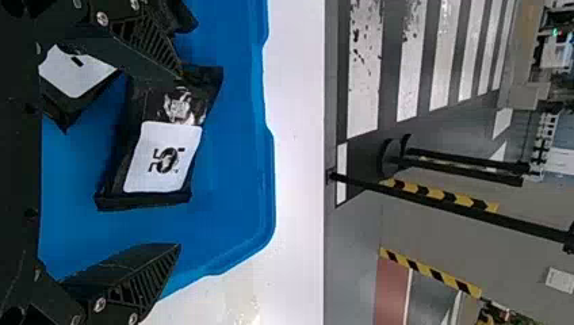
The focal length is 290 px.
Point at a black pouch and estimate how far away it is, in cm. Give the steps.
Position in the image: (159, 136)
Edges: (119, 128), (195, 148)
Size in the image = √((195 - 119)² + (148 - 128)²) = 79 px
Actual size ≈ 6.3 cm
Depth = focal length × actual size / size in the image = 290 × 6.3 / 79 = 23.1 cm
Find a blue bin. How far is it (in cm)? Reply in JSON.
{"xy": [222, 226], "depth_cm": 30.7}
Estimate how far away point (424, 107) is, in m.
2.808
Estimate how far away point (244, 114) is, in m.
0.279
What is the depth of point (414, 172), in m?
2.557
